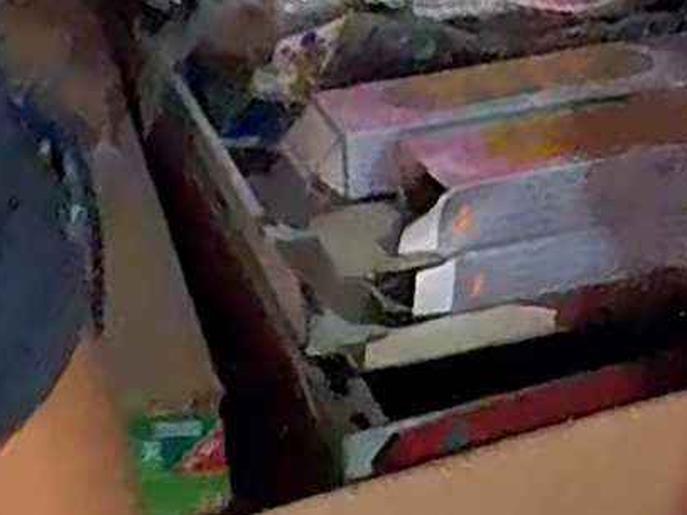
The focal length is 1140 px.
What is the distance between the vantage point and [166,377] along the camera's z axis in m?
0.53

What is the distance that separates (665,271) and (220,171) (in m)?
0.22

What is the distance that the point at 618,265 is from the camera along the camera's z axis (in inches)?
20.24

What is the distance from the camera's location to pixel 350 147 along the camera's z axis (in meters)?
0.51

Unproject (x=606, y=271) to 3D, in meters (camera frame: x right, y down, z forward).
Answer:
(0.117, 0.007, 0.513)

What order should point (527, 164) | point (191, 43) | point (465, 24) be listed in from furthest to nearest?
point (191, 43) > point (465, 24) > point (527, 164)

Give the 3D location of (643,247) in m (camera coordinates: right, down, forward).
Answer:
(0.134, -0.004, 0.514)

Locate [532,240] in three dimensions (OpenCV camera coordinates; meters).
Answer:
(0.081, -0.007, 0.493)

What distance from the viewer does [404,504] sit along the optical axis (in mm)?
501

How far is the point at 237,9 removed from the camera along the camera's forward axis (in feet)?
2.17

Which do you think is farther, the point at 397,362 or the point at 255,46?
the point at 255,46

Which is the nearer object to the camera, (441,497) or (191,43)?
(441,497)

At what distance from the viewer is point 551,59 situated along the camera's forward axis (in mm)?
575

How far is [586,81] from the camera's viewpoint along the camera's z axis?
1.809ft

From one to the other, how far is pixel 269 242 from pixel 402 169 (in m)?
0.07

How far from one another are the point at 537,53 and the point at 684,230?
12.1cm

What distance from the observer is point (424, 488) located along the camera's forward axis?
1.632ft

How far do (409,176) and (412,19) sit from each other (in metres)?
0.13

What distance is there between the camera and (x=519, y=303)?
0.51 metres

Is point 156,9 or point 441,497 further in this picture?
point 156,9

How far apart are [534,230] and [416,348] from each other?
71 millimetres

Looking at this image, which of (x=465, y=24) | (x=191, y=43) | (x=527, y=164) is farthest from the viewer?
(x=191, y=43)

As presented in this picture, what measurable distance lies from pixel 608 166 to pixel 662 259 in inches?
2.19
